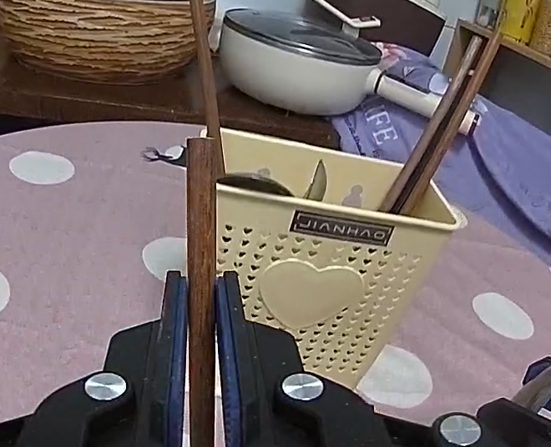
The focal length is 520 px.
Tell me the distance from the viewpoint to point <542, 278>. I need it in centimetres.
56 centimetres, roughly.
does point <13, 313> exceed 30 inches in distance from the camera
Nope.
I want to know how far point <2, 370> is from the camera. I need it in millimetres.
Maybe 282 millimetres.
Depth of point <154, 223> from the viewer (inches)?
Close to 19 inches.
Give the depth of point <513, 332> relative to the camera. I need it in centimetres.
Roughly 46 centimetres.
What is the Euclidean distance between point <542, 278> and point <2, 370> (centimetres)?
Best guess: 57 centimetres.
